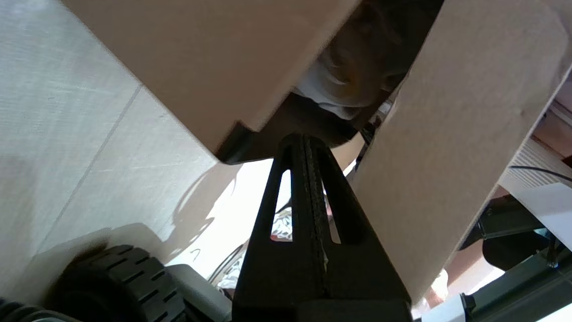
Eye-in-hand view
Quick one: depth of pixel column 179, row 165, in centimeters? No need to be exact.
36
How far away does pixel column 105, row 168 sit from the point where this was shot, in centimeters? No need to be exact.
27
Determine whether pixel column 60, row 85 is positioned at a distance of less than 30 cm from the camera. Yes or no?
Yes
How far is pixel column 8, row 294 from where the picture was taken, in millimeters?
269
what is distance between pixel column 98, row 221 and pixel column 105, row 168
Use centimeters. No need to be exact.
7
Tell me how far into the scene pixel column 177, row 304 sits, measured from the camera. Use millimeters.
309
